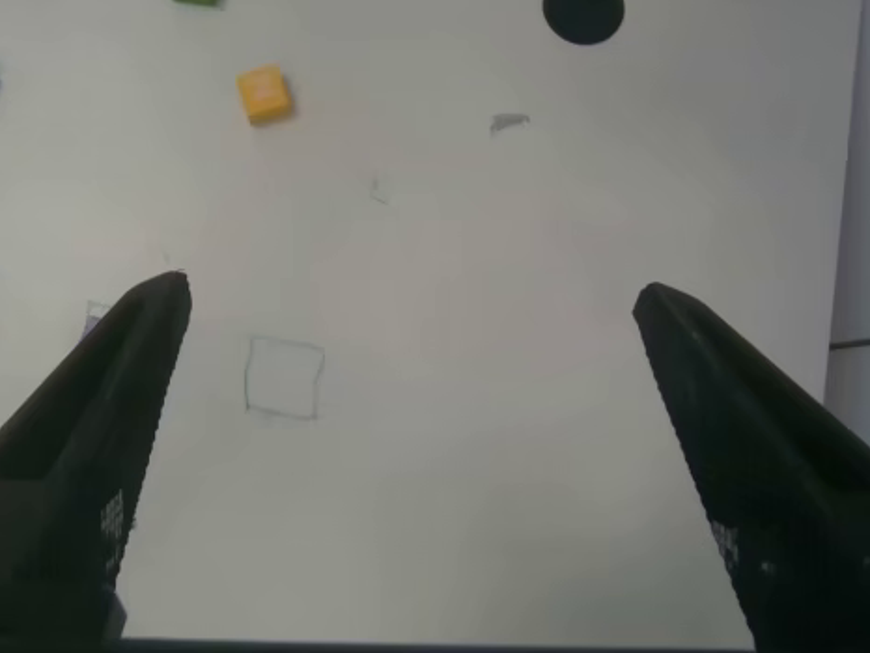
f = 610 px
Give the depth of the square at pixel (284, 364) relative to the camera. 402 mm
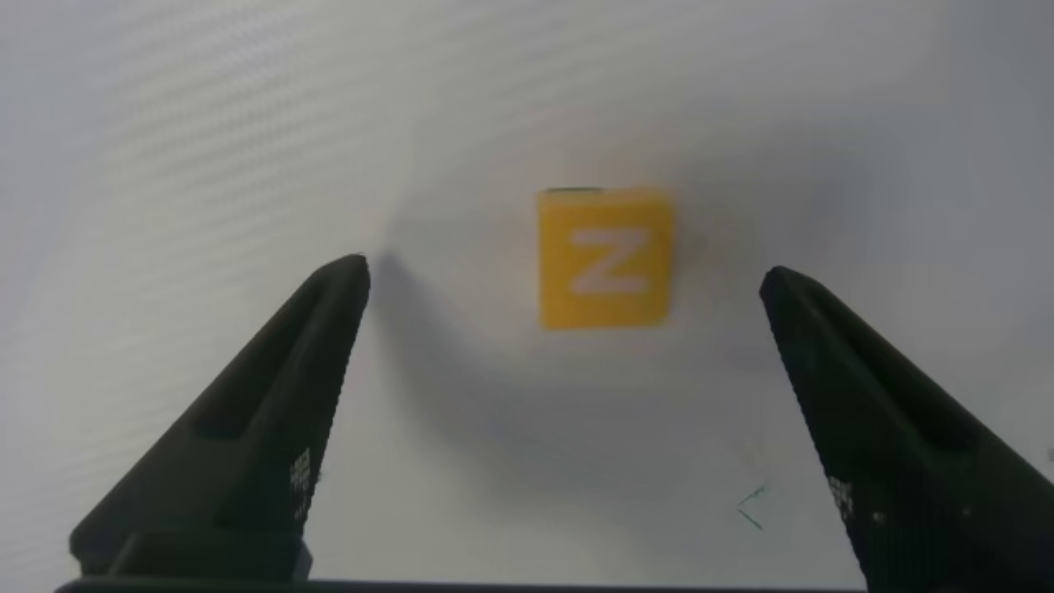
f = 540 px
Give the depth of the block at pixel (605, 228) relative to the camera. 115 mm
